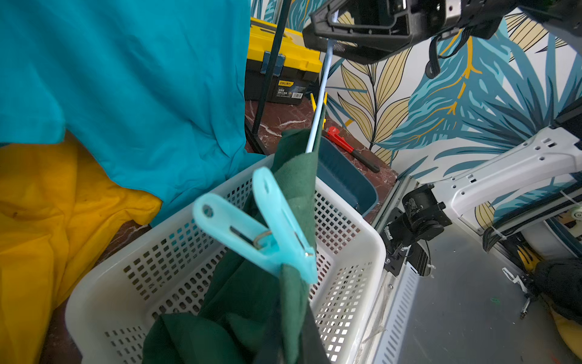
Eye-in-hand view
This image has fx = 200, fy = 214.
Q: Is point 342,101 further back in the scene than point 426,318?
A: yes
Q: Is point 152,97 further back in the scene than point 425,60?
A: no
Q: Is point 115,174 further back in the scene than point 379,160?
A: no
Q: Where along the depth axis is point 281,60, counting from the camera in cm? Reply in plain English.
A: I'd say 59.5 cm.
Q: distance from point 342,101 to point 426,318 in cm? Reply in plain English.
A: My estimate is 67.4 cm.
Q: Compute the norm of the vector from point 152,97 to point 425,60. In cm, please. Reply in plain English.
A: 69.3 cm or so.
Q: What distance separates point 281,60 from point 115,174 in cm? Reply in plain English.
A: About 49.5 cm.
